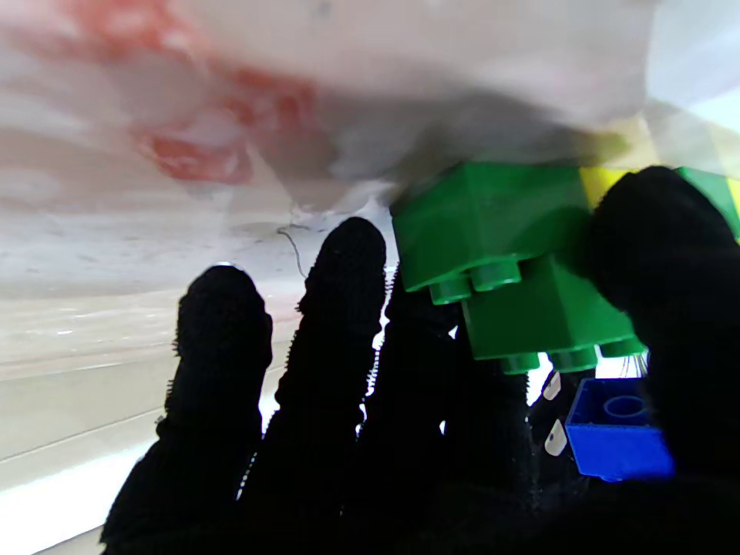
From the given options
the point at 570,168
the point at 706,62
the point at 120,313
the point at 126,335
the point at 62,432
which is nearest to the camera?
the point at 706,62

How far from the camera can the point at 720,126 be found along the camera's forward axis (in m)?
0.083

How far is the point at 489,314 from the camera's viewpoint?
0.092 metres

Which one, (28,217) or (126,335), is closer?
(28,217)

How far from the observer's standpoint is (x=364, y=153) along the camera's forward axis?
0.071 metres

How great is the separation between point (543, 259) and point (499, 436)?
0.052 meters

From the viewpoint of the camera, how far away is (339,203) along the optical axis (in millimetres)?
91

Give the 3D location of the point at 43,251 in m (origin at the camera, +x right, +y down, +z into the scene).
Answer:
(-0.069, -0.005, 0.090)

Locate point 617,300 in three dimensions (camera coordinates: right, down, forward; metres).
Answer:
(0.044, 0.004, 0.073)

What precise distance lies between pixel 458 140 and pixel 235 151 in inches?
1.43

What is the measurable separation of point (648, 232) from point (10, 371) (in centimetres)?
38.8

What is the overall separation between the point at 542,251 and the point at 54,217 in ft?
0.292

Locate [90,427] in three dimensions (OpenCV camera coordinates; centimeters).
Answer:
(-24.5, 13.2, 37.4)

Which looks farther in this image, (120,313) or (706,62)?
(120,313)

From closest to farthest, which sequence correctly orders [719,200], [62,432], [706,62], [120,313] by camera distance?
[706,62], [719,200], [120,313], [62,432]

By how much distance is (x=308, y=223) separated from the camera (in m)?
0.099

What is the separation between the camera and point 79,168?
61 mm

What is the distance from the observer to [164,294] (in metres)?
0.150

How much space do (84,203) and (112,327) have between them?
146 mm

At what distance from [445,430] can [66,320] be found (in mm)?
147

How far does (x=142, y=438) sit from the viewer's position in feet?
1.288

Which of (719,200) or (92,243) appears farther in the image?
(719,200)

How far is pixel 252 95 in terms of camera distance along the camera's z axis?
52mm
